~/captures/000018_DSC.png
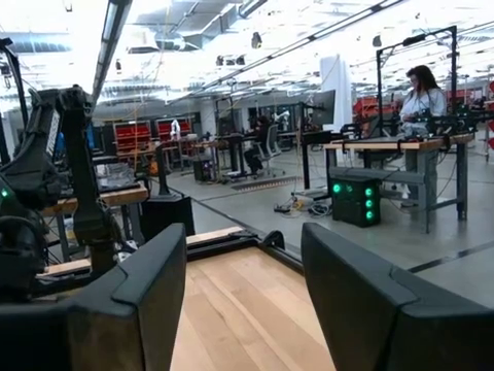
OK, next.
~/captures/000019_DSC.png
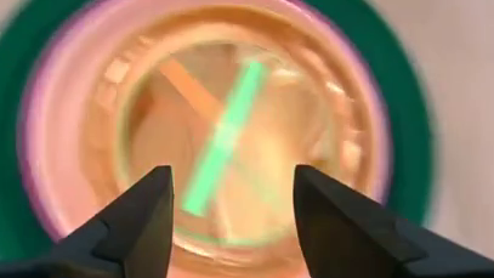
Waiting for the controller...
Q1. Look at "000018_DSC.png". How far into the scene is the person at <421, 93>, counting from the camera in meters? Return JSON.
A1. {"answer_m": 3.32}

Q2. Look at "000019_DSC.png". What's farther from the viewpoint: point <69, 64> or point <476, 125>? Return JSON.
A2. {"answer": "point <476, 125>"}

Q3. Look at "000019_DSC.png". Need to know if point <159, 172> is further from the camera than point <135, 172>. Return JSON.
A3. {"answer": false}

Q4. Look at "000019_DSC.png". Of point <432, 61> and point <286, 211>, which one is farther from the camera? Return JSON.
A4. {"answer": "point <432, 61>"}

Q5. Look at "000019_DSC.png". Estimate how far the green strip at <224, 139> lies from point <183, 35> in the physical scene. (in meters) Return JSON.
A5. {"answer_m": 0.06}

